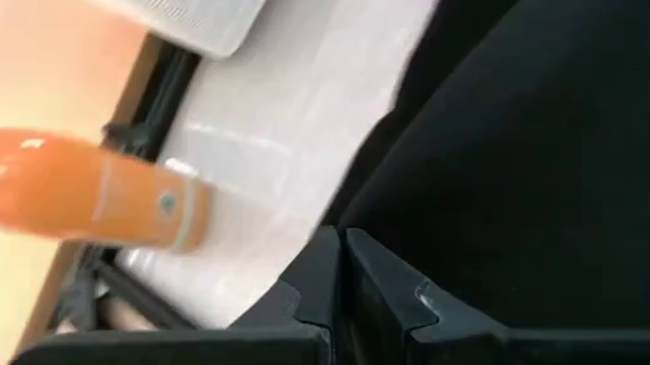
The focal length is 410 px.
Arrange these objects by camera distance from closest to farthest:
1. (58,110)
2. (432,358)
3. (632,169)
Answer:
(432,358) → (632,169) → (58,110)

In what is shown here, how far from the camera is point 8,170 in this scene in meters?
0.251

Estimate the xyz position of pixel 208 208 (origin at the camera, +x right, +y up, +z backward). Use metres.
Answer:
(-0.111, -0.024, -0.381)

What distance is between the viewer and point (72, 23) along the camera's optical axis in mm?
545

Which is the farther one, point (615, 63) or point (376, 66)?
point (376, 66)

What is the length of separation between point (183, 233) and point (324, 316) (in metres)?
0.326

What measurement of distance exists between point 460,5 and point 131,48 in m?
0.365

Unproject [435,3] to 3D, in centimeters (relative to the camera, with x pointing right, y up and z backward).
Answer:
(8.6, 14.2, -32.3)

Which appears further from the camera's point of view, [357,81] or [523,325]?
[357,81]

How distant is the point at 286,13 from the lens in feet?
1.297

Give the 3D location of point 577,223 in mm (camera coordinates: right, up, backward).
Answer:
(139, -23, -232)

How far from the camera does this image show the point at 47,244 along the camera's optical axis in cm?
48.7

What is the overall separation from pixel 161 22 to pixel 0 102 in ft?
1.449

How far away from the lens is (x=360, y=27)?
1.153 feet

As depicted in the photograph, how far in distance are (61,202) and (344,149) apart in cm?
21.1

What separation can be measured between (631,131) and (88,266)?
50.8 cm

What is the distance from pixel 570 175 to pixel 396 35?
0.562 ft

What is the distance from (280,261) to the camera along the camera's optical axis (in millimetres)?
341

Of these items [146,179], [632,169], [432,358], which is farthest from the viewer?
[146,179]

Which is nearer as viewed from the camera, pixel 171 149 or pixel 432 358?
pixel 432 358

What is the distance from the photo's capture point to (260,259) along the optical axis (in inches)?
13.79

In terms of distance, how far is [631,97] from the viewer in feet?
0.752

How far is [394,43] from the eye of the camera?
332 millimetres
